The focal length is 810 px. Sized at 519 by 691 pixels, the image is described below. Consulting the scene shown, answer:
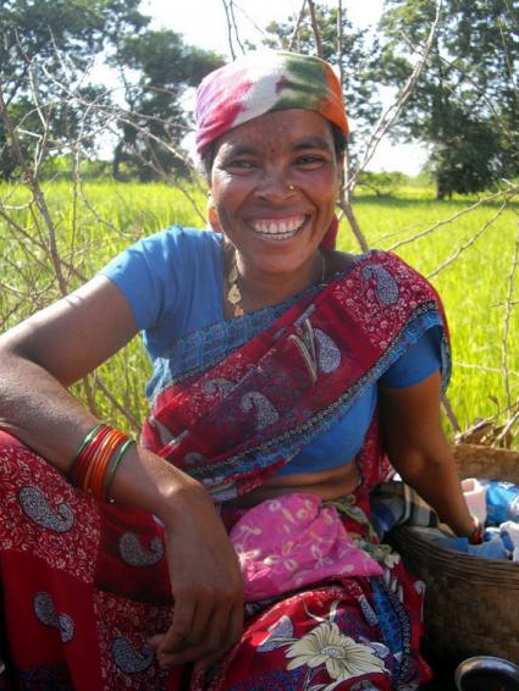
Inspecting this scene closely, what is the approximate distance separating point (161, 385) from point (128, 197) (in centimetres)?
629

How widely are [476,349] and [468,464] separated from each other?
1.64 m

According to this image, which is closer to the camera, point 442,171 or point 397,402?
point 397,402

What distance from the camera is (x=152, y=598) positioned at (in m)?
1.59

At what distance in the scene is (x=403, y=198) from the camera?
2230 cm

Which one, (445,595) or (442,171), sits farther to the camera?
(442,171)

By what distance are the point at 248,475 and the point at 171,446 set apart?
18 centimetres

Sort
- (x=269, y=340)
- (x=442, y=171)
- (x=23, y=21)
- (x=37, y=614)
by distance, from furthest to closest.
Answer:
(x=442, y=171) > (x=23, y=21) > (x=269, y=340) > (x=37, y=614)

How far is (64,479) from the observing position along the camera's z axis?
146cm

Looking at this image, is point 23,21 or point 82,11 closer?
point 23,21

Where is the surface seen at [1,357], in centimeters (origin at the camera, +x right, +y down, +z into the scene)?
(-51, 2, 161)

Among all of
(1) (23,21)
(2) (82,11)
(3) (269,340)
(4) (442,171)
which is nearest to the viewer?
(3) (269,340)

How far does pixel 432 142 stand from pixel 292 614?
4.74m

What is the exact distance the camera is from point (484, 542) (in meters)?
2.20

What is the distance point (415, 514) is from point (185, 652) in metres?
0.92

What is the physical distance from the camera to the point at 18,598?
138 cm

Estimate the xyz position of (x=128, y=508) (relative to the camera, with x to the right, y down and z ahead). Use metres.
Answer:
(-0.25, 0.31, 1.55)

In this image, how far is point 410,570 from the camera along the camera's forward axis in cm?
209

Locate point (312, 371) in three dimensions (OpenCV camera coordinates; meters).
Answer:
(0.11, 0.06, 1.77)

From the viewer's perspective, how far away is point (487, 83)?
362 cm

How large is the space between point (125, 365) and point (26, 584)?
1.93 meters

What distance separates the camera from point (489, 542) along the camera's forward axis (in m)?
2.13

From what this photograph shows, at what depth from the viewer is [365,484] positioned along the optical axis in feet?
6.60
